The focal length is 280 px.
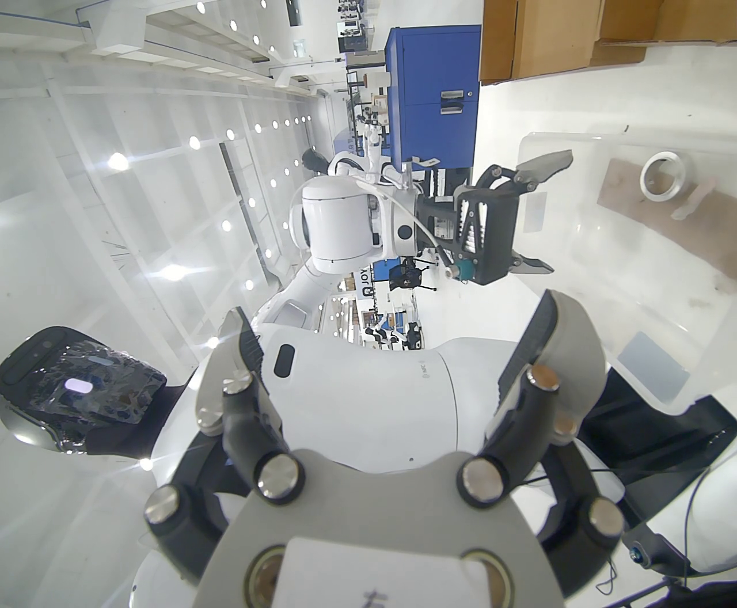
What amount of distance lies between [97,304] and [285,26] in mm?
7194

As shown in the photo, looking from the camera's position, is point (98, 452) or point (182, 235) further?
point (182, 235)

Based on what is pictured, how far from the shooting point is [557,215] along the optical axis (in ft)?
1.367

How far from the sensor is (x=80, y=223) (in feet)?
8.994

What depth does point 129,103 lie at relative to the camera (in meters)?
3.414

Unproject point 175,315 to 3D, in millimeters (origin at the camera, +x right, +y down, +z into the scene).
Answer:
(-2955, 346, 3896)

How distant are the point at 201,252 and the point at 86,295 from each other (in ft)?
6.055

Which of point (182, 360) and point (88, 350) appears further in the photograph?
point (182, 360)

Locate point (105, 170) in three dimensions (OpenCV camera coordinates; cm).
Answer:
(-333.9, -148.4, 308.9)

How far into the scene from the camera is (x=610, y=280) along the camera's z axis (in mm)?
360

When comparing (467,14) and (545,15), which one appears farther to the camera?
(467,14)

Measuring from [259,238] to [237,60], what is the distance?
3875 millimetres

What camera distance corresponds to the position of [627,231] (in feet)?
1.076

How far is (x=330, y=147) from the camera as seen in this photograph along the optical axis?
7361 mm

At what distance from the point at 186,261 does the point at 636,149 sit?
5.075m

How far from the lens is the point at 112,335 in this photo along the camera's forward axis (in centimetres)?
302.7

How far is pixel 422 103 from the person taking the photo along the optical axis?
127.5 cm

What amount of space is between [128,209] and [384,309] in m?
3.710

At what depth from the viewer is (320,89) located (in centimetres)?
706.3

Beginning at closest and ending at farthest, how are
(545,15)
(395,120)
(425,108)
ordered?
(545,15) < (425,108) < (395,120)

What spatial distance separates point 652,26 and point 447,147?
48.33 inches

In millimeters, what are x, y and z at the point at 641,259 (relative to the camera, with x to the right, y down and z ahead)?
(310, -37, 313)

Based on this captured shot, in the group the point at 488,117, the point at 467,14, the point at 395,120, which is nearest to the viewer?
the point at 488,117
